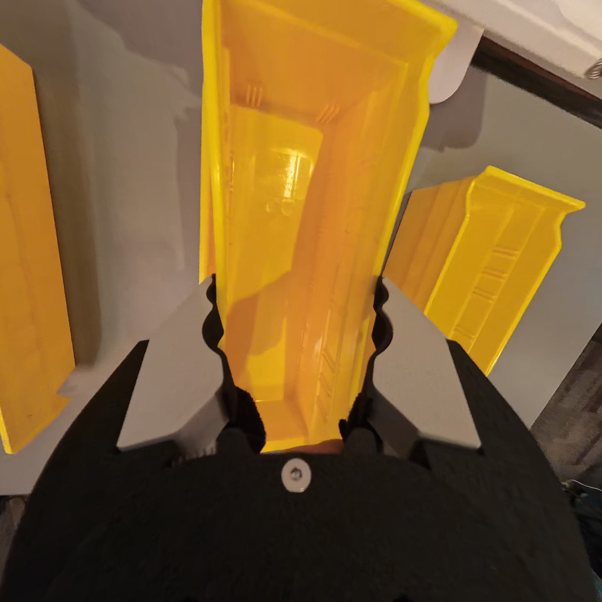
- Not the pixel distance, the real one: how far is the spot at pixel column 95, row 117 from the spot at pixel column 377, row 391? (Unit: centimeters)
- Estimated: 28.8 cm.
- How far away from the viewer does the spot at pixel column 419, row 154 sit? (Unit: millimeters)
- About 265 mm.
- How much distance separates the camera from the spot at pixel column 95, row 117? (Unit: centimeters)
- 20.4 cm, roughly.
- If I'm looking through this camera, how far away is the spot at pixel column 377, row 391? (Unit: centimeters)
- Maybe 7.0 cm.
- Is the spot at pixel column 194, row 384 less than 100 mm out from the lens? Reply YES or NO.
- YES
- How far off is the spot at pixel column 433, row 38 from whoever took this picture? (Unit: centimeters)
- It's about 11.8 cm away.
